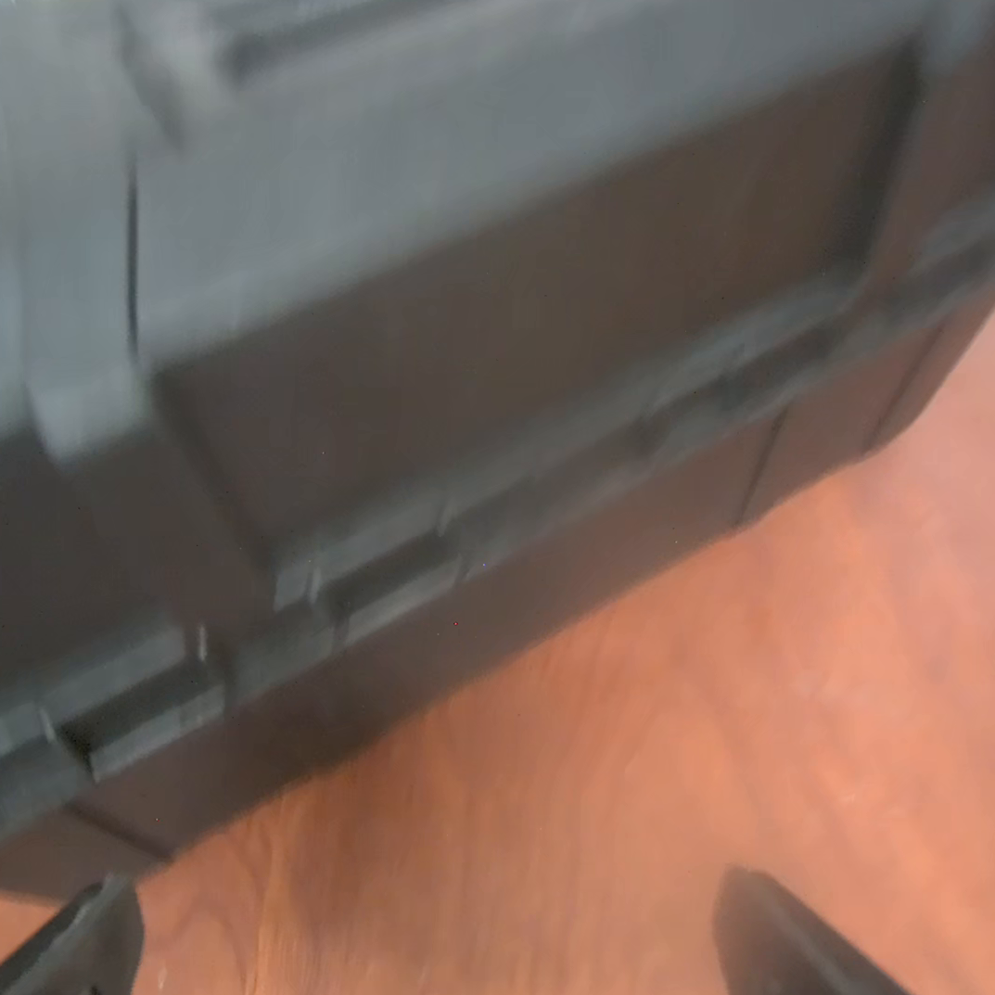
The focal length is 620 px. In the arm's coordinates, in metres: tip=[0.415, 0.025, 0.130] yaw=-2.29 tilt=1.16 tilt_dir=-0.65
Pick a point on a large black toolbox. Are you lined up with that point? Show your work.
Large black toolbox: at (423, 359)
Where the gripper would land if lowered vertically: (493, 986)
Gap right in the image ≈ 0.003 m
Gap up in the image ≈ 0.081 m
Image right, in the arm's axes = (cos(yaw), sin(yaw)) = (cos(-2.29), sin(-2.29)) = (-0.659, -0.752)
Image up, in the arm's axes = (-sin(yaw), cos(yaw)) = (0.752, -0.659)
Move = gap right × image right + gap up × image up = 0.003 × (-0.659, -0.752) + 0.081 × (0.752, -0.659) = (0.059, -0.056) m
Target = tip + move = (0.415, 0.025) + (0.059, -0.056) = (0.474, -0.031) m
Length of the move = √(0.059² + (-0.056)²) = 0.081 m
Lined up (within 0.02 m)? 0.081 ≥ 0.02, so no
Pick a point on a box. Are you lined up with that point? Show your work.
Box: at (522, 325)
Where the gripper would land if lowered vertically: (493, 986)
Gap right in the image ≈ 0.022 m
Gap up in the image ≈ 0.091 m
Image right, in the arm's axes = (cos(yaw), sin(yaw)) = (cos(-2.29), sin(-2.29)) = (-0.659, -0.752)
Image up, in the arm's axes = (-sin(yaw), cos(yaw)) = (0.752, -0.659)
Move = gap right × image right + gap up × image up = 0.022 × (-0.659, -0.752) + 0.091 × (0.752, -0.659) = (0.054, -0.077) m
Target = tip + move = (0.415, 0.025) + (0.054, -0.077) = (0.469, -0.052) m
Length of the move = √(0.054² + (-0.077)²) = 0.094 m
Lined up (within 0.02 m)? 0.094 ≥ 0.02, so no
